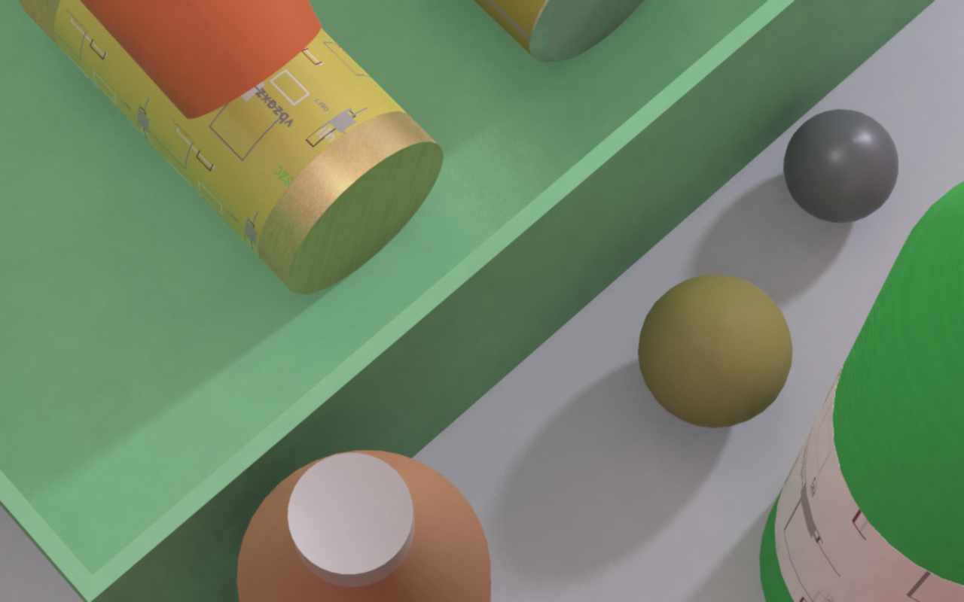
**Question:** What distance separates the bottle seen at [364, 536] from the camera? In metres, please. Reply in plain English.
**Answer:** It's roughly 0.491 metres from the lens.

**Question:** quick q: the ball seen at [840, 165] farther from cam than the spot at pixel [305, 590]? Answer yes or no.
**Answer:** yes

**Question:** Give me the range from the camera to the spot at pixel [352, 339]. In metres, please. Reply in plain English.
**Answer:** Approximately 0.716 metres.

**Question:** Give me the depth of the spot at pixel [119, 248]. In metres, please. Reply in plain English.
**Answer:** It's 0.728 metres away.

**Question:** Compute the norm of the vector from the bottle seen at [364, 536] to the spot at pixel [305, 590]. In metres, please. Reply in plain English.
**Answer:** It comes to 0.034 metres.

